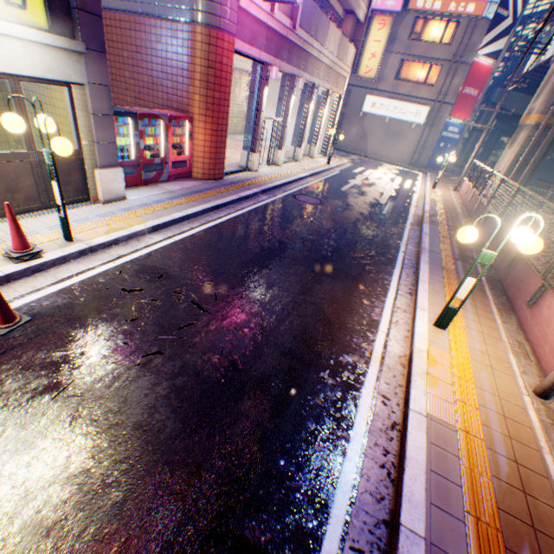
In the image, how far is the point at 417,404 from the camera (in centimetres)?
378

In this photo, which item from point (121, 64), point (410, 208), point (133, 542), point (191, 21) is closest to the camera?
point (133, 542)

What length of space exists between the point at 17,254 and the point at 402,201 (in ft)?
51.8

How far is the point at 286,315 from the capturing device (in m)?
5.17

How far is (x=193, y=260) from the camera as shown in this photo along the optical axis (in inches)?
243

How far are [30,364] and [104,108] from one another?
229 inches

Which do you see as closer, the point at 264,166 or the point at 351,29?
the point at 264,166

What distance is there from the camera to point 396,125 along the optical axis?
28.0m

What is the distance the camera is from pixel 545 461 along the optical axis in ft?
11.2

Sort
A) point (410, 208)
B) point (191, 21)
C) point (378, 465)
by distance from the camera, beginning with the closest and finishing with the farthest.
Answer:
1. point (378, 465)
2. point (191, 21)
3. point (410, 208)

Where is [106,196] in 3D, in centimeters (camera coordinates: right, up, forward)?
(-442, 208, 719)

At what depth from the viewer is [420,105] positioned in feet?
87.7

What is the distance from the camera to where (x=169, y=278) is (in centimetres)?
545

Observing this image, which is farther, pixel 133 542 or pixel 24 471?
pixel 24 471

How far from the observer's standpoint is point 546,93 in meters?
15.1

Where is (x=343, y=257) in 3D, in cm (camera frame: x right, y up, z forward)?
(185, 54, 775)

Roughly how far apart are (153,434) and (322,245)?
6.38 m

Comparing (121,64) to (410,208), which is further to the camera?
(410,208)

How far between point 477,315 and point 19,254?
8.91 metres

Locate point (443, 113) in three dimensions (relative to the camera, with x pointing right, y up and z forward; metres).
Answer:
(15.65, 15.32, 26.02)

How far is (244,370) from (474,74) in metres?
33.7

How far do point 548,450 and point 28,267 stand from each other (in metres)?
8.10

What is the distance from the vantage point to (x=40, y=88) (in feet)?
21.4
